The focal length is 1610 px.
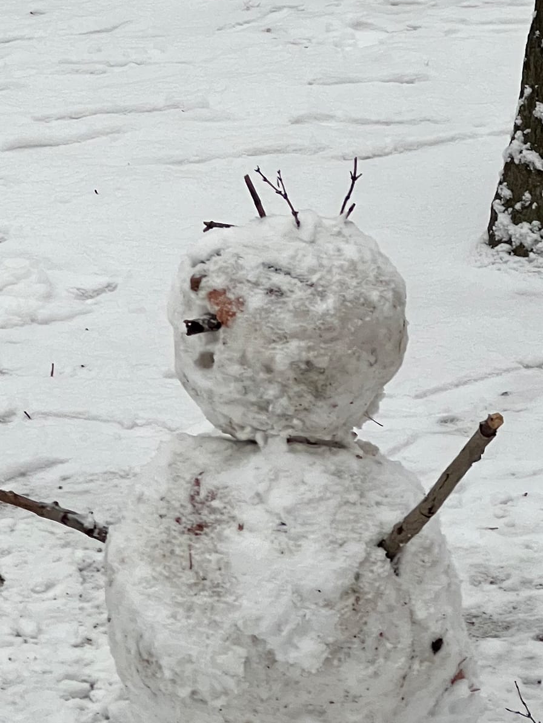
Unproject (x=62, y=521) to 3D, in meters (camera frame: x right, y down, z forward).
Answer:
(-0.31, 0.23, 2.35)

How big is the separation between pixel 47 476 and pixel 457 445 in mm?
869

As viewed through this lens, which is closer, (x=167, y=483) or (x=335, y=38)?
(x=167, y=483)

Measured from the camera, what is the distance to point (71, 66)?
6.11m

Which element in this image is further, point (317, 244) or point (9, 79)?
point (9, 79)

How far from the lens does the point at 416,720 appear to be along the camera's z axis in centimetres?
230

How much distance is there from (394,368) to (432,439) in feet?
3.94

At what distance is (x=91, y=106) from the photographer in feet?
18.8

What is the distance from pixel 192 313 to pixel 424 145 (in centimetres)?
316

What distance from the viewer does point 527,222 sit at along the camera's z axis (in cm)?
439

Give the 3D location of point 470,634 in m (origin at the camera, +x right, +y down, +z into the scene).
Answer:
(0.33, 0.45, 2.69)

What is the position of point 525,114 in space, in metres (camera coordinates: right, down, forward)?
(0.69, -0.67, 4.34)

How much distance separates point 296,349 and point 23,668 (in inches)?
31.3

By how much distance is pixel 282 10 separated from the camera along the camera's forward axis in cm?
663

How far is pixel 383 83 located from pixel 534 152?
5.18 ft

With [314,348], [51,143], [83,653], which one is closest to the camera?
[314,348]

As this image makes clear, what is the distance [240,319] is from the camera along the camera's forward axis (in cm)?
219

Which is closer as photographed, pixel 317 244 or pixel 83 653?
pixel 317 244

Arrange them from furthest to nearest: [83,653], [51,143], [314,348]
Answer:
1. [51,143]
2. [83,653]
3. [314,348]

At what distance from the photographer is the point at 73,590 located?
2853mm

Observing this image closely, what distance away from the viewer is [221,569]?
2211mm

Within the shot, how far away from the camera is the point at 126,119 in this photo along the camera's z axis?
5.60 metres

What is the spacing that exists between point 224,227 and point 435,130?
3148 millimetres
